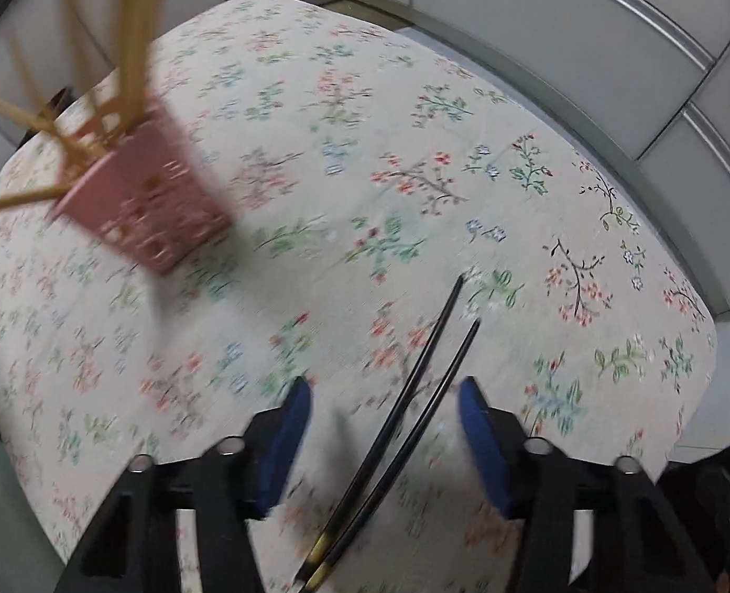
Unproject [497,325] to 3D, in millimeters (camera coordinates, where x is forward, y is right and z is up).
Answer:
(160, 70, -15)

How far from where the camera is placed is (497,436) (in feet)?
0.255

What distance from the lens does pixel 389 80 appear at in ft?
0.717

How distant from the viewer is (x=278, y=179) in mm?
198

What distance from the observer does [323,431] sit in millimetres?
153

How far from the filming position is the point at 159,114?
10.3cm

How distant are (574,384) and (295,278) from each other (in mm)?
166

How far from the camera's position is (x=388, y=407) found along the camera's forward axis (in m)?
0.154

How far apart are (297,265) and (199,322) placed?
7.0 cm

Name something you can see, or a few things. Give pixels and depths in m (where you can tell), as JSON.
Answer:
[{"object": "black chopsticks", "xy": [423, 423], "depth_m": 0.150}, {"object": "table", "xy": [335, 120], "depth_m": 0.209}, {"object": "cabinet fronts", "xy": [570, 31]}]

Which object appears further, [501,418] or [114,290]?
[114,290]

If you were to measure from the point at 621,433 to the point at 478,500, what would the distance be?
96 millimetres

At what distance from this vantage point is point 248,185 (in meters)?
0.200

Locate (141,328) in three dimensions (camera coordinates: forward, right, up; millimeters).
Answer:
(179, -151, -20)

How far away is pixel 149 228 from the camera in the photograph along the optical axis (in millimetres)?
150

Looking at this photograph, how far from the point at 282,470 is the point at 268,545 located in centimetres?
11.0

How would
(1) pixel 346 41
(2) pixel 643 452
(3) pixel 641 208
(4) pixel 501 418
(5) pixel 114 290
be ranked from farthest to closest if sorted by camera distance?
(3) pixel 641 208 > (1) pixel 346 41 > (5) pixel 114 290 > (2) pixel 643 452 > (4) pixel 501 418

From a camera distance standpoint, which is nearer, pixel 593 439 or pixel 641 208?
pixel 593 439
